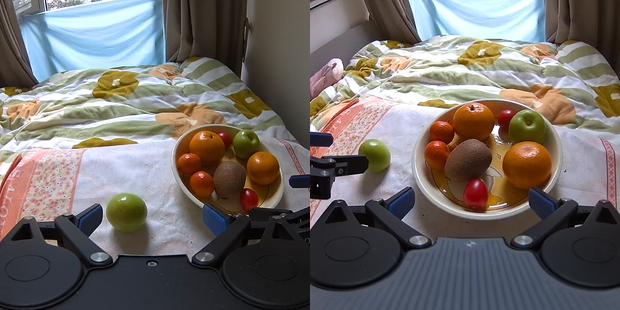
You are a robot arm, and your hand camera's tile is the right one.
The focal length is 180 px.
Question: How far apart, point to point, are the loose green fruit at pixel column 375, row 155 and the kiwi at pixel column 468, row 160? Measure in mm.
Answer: 146 millimeters

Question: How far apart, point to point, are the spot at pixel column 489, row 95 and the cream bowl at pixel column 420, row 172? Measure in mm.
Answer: 483 millimeters

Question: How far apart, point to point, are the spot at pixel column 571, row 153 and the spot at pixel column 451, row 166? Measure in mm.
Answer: 180 millimeters

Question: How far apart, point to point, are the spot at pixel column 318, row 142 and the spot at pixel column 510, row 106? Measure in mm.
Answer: 293 millimeters

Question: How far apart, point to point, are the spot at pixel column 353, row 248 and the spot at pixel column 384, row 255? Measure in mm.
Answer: 12 millimeters

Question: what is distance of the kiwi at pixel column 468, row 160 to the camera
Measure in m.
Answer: 0.205 meters

